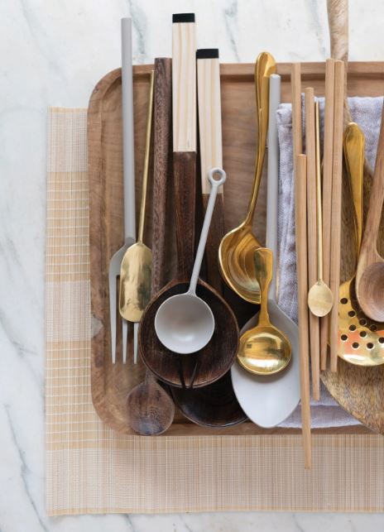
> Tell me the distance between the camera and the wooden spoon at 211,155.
It's about 28 inches away.
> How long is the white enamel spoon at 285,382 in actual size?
It's 10 inches long.
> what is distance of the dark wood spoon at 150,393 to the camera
Somewhere near 28 inches.
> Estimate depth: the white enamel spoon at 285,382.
Close to 28 inches.
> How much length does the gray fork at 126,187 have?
Estimated 10 inches.
